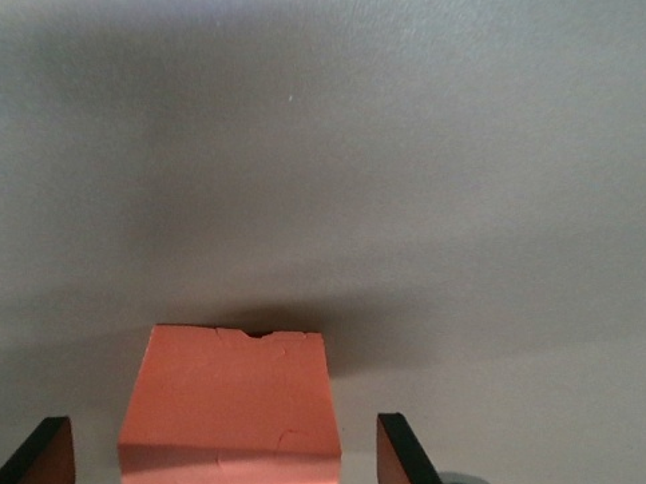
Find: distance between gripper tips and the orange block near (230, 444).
about 2.8 cm

